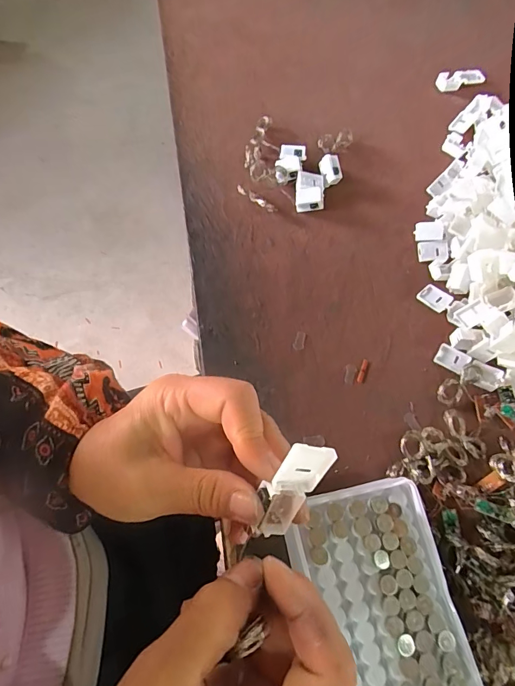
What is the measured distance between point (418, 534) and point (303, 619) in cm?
16.2

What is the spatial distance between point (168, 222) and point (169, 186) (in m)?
0.16

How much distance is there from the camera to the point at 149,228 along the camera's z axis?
4.080 feet

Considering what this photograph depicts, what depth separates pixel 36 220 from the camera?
4.277ft

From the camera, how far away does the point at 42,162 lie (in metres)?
1.31

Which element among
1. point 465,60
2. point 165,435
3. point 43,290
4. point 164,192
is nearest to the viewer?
point 165,435

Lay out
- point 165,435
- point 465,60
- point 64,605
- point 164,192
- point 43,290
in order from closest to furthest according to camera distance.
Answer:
point 165,435
point 64,605
point 465,60
point 43,290
point 164,192

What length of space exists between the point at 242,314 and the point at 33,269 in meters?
1.04

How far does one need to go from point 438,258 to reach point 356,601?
0.998 ft

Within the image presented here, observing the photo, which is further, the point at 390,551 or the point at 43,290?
the point at 43,290

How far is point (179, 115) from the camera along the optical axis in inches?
17.84

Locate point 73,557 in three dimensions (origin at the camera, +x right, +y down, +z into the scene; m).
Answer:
(-0.152, 0.178, 0.328)

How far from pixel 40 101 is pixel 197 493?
1.72 meters

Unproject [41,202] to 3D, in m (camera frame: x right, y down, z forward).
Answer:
(-0.723, -0.471, 1.324)

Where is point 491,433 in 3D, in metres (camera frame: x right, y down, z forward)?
(0.196, 0.076, 0.331)

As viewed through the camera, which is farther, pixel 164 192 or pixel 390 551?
pixel 164 192

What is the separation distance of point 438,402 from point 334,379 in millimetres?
90

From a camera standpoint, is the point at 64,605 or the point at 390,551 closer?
the point at 390,551

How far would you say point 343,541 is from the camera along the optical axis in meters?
0.27

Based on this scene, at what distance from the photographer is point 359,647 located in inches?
9.87

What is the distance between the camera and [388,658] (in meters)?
0.25

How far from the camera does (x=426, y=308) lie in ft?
1.23

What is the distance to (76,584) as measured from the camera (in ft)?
1.05
